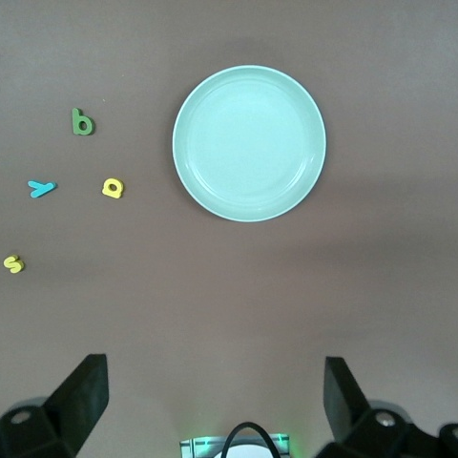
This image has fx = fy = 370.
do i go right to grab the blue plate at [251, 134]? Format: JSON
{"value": true}
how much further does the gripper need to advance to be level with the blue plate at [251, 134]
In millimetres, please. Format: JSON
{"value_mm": 346}
